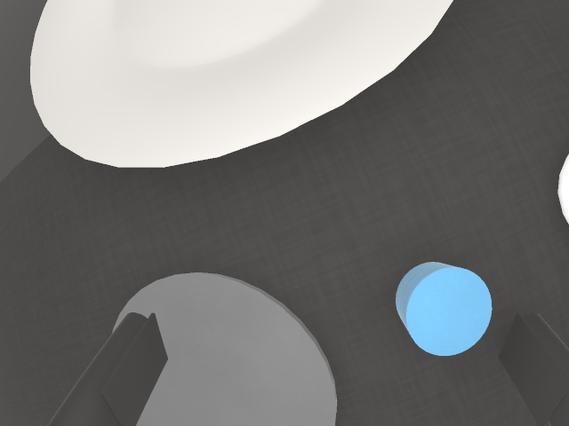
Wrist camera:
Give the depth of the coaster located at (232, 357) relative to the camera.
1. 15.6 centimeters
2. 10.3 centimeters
2. 10.3 centimeters
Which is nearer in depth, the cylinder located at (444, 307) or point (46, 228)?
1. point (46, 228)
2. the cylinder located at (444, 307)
2. the cylinder located at (444, 307)
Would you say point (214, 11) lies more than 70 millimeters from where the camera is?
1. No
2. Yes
2. Yes
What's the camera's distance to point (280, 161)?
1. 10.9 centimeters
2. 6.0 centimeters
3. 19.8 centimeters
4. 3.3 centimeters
1. 10.9 centimeters
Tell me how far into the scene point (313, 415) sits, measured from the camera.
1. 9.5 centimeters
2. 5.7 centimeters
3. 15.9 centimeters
1. 9.5 centimeters
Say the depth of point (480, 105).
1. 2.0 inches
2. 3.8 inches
2. 3.8 inches
